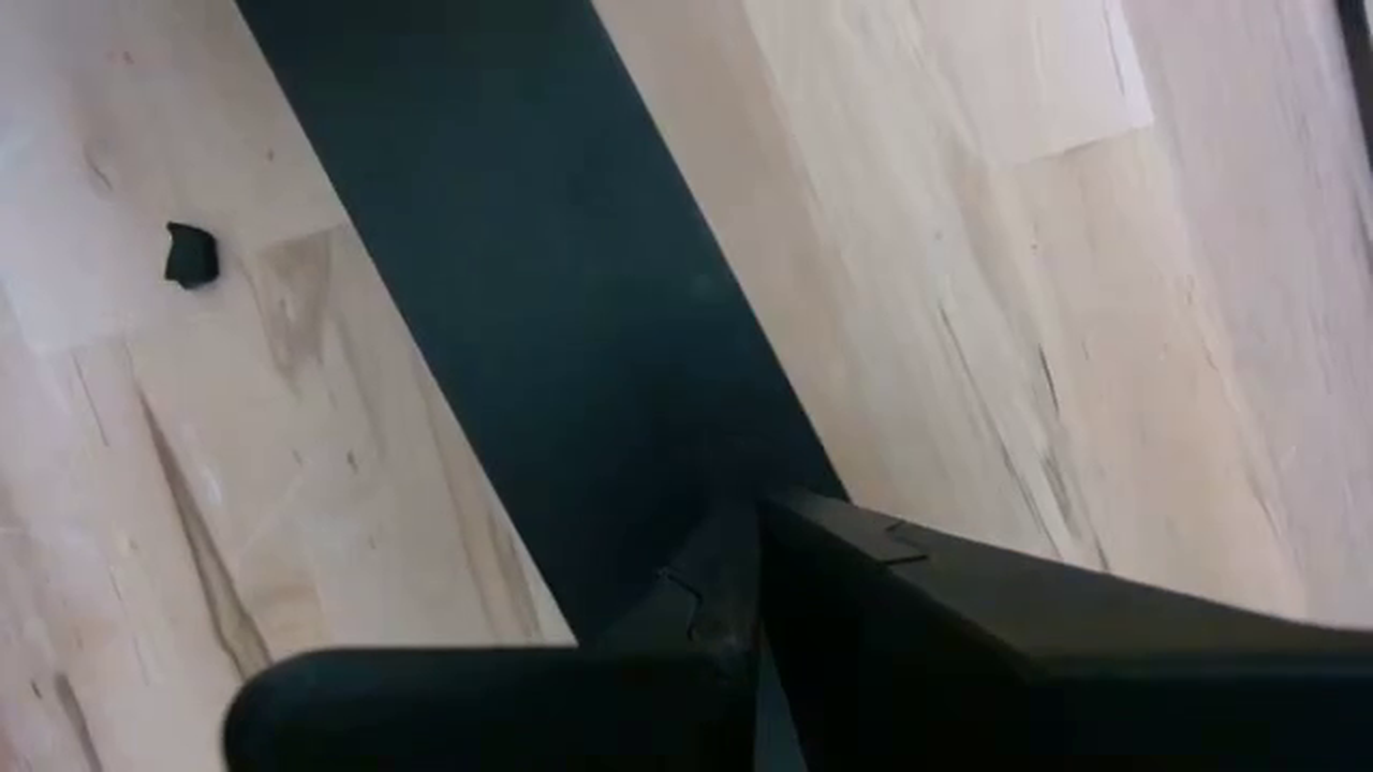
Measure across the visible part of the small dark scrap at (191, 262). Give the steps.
Physical size ≈ 1.3 cm
Endpoints: (189, 288), (194, 228)
Apparent size = √((194 − 189)² + (288 − 228)²) = 60 px
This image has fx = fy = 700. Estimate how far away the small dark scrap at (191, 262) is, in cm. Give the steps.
Distance = focal length × physical size / apparent size = 700 × 1.3 / 60 = 15.2 cm
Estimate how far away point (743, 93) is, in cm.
16.1
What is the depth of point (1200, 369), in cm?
16.7
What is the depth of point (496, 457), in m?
0.115
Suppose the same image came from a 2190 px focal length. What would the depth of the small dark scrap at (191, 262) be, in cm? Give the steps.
Distance = focal length × physical size / apparent size = 2190 × 1.3 / 60 = 47.5 cm
